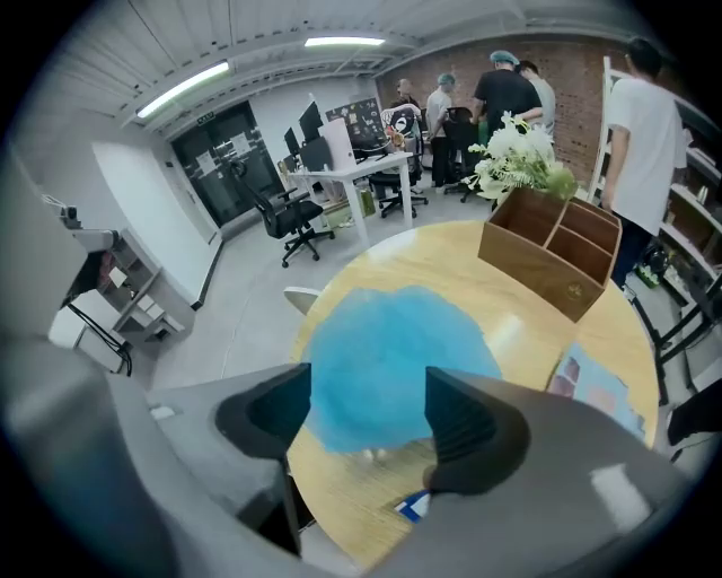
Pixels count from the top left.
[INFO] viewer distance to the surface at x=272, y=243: 2.32m
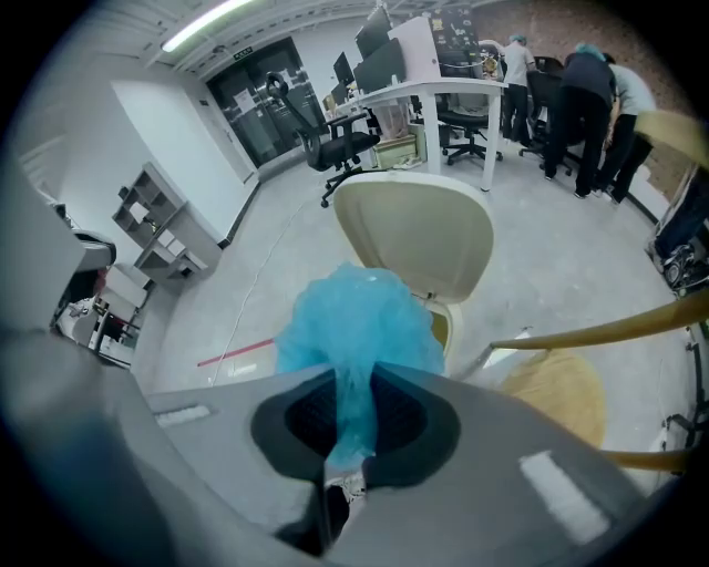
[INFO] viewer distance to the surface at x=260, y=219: 1.81m
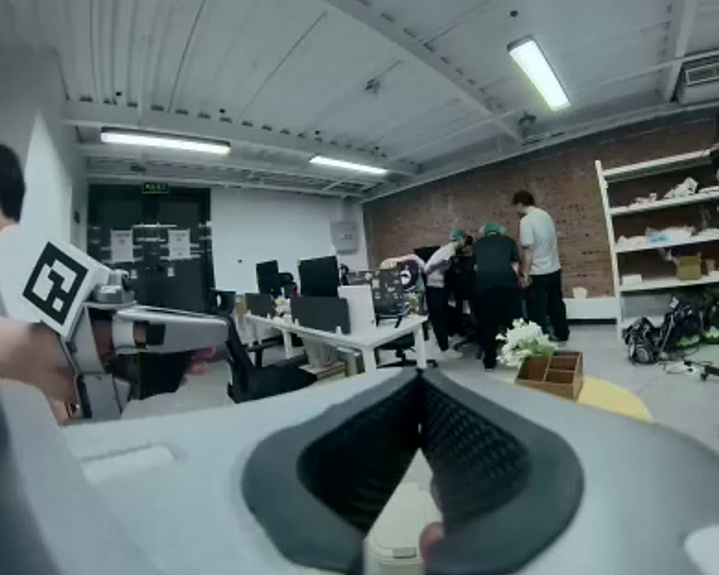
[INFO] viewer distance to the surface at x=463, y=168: 3.90m
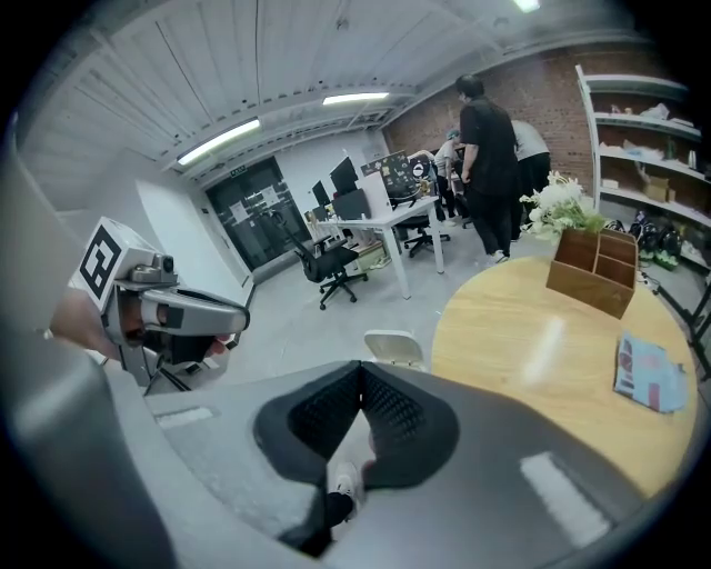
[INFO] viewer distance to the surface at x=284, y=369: 1.28m
